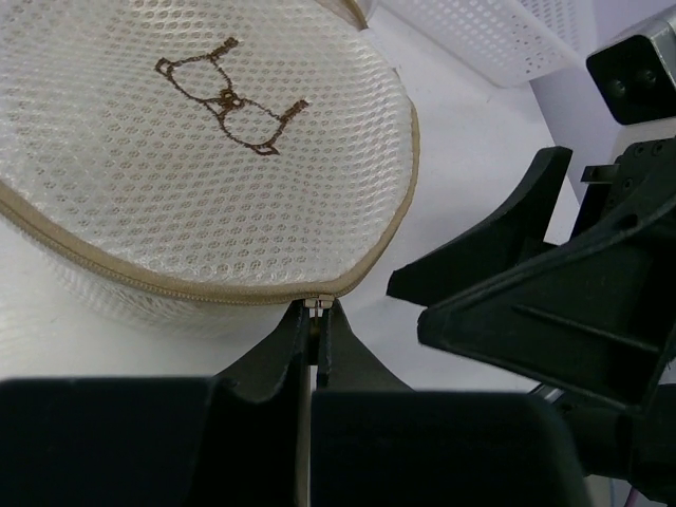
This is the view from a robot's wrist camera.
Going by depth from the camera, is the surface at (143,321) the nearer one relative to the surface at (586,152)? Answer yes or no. yes
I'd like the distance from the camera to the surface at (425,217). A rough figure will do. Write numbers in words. four hundred eight millimetres
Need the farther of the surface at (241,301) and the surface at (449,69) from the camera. the surface at (449,69)
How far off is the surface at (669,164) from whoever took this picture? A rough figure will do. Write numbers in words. one hundred forty-three millimetres
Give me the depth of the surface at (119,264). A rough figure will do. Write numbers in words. one hundred five millimetres
